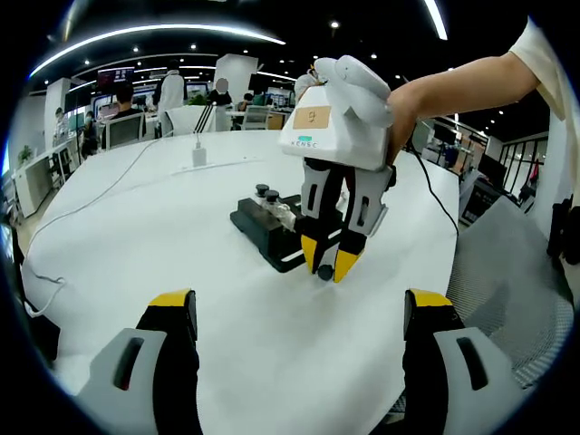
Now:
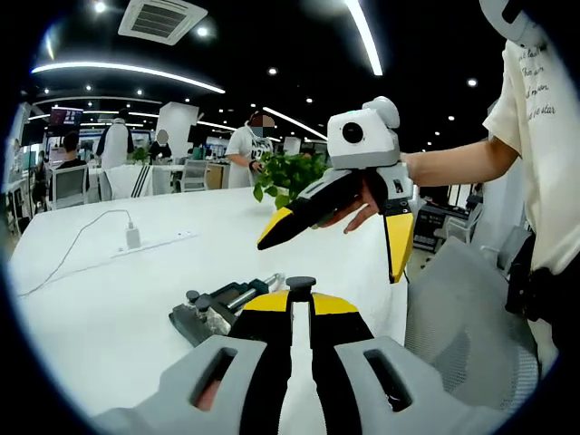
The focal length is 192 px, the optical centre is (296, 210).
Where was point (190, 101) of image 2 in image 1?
[249, 52]
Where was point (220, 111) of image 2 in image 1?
[281, 61]
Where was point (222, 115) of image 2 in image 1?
[283, 66]
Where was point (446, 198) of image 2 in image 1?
[502, 183]
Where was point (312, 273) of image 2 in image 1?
hidden
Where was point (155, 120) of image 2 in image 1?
[212, 71]
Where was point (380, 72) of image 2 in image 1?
[444, 37]
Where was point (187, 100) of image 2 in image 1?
[245, 51]
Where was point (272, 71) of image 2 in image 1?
[334, 24]
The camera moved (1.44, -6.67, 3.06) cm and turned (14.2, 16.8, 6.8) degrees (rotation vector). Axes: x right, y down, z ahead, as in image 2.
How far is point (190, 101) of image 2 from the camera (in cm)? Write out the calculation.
In image 1: (249, 52)
Lens distortion: too large to triangulate
Estimated depth ≈ 431.8 cm
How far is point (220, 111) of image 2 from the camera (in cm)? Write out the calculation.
In image 1: (281, 61)
Lens distortion: too large to triangulate
Estimated depth ≈ 516.6 cm
